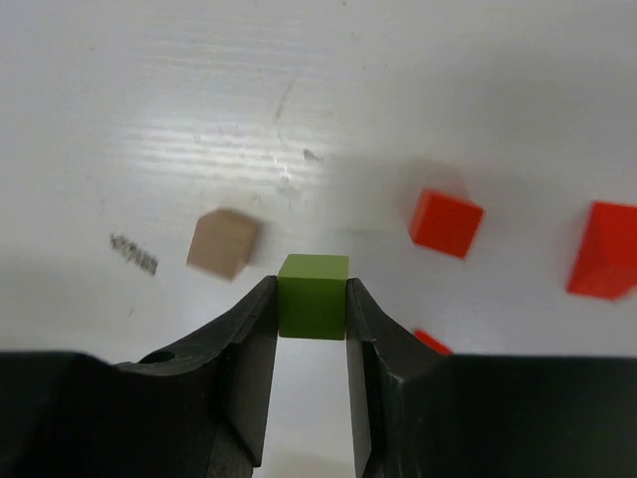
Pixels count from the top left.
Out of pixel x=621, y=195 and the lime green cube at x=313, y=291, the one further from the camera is pixel x=621, y=195.
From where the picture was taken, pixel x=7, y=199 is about 8.5 inches away.
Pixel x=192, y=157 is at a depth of 7.9 inches.
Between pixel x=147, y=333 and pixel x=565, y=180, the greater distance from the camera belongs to pixel x=147, y=333.
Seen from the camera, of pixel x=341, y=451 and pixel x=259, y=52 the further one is pixel x=341, y=451.
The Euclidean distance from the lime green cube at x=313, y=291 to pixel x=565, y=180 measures 5.3 inches.
